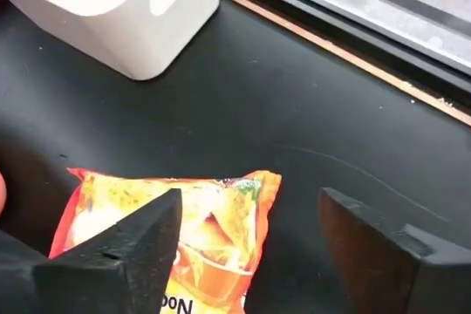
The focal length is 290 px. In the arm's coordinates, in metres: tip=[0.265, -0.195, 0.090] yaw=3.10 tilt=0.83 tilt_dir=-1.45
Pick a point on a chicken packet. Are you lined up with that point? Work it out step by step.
Chicken packet: pixel (227, 204)
Where the gripper would land, going straight down: (267, 238)
Offset right in the image: about -0.022 m
Offset up in the image: about 0.017 m
Image right, in the arm's axes = (cos(yaw), sin(yaw)) = (cos(3.10), sin(3.10)) = (-0.999, 0.042)
Image up, in the arm's axes = (-sin(yaw), cos(yaw)) = (-0.042, -0.999)
Move = offset right * image right + offset up * image up = -0.022 * (-0.999, 0.042) + 0.017 * (-0.042, -0.999) = (0.021, -0.018) m
Target = tip + move = (0.265, -0.195) + (0.021, -0.018) = (0.286, -0.213) m
Distance to move = sqrt(0.021^2 + (-0.018)^2) = 0.028 m
Lined up (within 0.02 m)? 0.028 >= 0.02, so no
